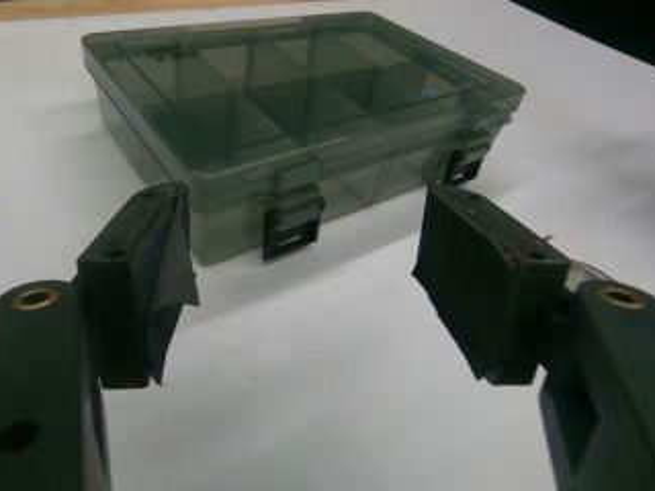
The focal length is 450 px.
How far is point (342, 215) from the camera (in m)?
0.221
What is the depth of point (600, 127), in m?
0.350
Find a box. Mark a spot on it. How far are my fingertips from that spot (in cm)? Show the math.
Where the fingertips would meet: at (302, 226), depth ≈ 10.8 cm
Box: at (306, 115), depth ≈ 23.7 cm
Forward = object depth − fingertip depth = 23.7 − 10.8 = 12.9 cm
Right of the fingertips ≈ 0.8 cm
Down from the fingertips ≈ -6.5 cm
Straight-line distance = √(forward² + right² + down²) = √(12.9² + 0.8² + (-6.5)²) = 14.5 cm
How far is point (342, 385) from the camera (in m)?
0.156
